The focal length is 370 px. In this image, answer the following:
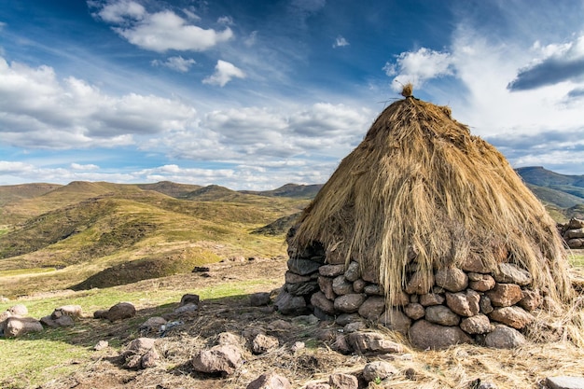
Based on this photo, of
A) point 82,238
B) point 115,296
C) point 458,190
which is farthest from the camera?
point 82,238

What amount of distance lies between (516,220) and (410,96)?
372 cm

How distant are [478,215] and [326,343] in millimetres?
3534

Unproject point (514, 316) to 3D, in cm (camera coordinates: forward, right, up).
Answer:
(577, 350, -192)

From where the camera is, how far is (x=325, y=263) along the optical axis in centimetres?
757

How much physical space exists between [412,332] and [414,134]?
413cm

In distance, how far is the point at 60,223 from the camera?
70125 mm

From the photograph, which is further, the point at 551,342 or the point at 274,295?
the point at 274,295

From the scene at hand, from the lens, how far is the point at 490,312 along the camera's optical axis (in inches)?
231

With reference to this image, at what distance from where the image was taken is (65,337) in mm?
7691

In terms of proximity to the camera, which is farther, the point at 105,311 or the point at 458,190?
the point at 105,311

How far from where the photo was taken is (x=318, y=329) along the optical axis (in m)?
6.64

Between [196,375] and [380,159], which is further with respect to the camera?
[380,159]

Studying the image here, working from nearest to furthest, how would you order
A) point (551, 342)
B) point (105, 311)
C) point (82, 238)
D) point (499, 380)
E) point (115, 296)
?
1. point (499, 380)
2. point (551, 342)
3. point (105, 311)
4. point (115, 296)
5. point (82, 238)

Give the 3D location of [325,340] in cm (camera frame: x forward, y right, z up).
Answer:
(613, 55, -245)

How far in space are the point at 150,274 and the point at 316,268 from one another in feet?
60.0

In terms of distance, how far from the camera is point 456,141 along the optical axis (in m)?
7.95

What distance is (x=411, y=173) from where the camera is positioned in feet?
23.6

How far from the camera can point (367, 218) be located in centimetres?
711

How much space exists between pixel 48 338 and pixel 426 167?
28.0ft

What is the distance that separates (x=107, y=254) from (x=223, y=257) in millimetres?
21477

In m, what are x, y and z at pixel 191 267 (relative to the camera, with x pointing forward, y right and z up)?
(24.75, -6.76, -4.91)

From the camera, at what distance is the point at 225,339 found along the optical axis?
614 cm
